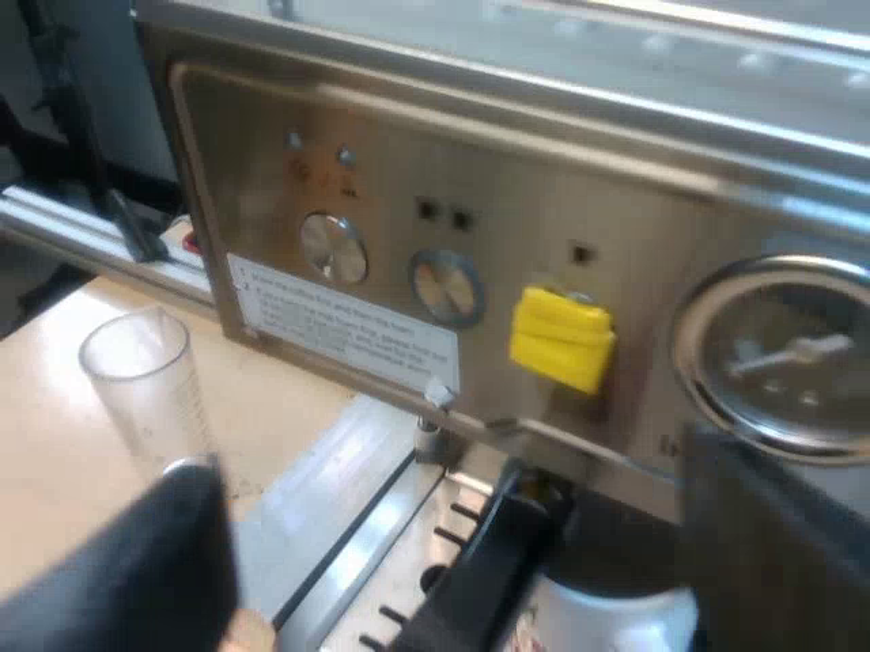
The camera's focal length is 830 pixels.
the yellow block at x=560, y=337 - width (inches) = 0.9
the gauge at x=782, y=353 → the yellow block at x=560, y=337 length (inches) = 1.6
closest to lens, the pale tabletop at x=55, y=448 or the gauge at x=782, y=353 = gauge
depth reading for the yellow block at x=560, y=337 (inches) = 6.7
